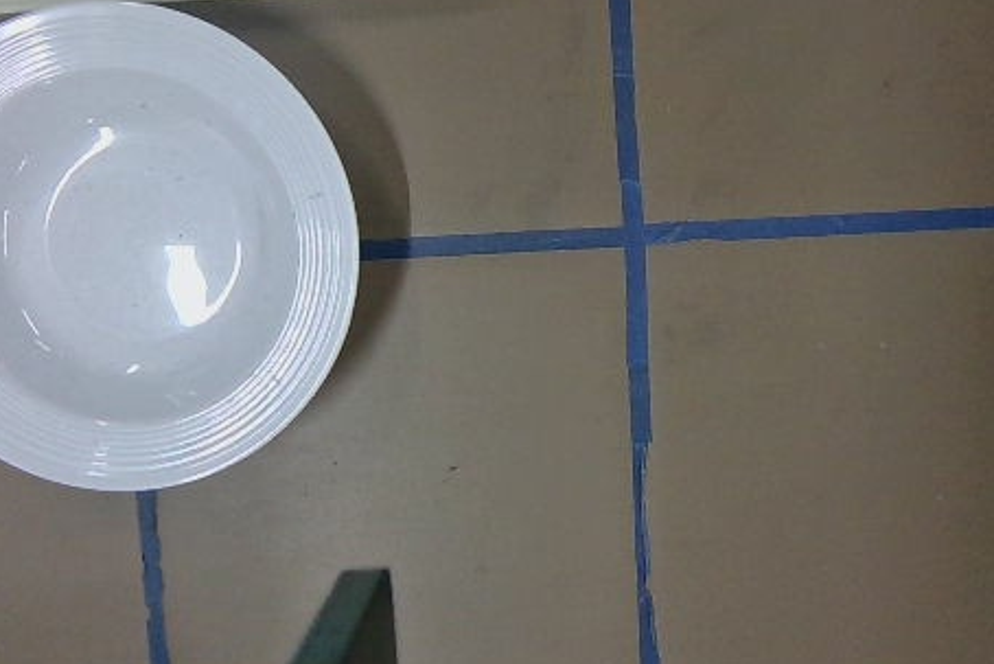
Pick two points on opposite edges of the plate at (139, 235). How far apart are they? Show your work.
Physical size ≈ 22.1 cm
Opposite edges: (137, 5), (137, 489)
Size in pixels = 489 - 5 = 484 px
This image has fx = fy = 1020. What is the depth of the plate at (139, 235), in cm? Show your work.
Distance from the camera = focal length * physical size / size in pixels = 1020 * 22.1 / 484 = 46.6 cm
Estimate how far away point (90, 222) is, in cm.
48.6
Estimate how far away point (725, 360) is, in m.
0.49
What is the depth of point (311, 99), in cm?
48.7
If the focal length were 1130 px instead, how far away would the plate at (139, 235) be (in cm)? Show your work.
Distance from the camera = focal length * physical size / size in pixels = 1130 * 22.1 / 484 = 51.6 cm
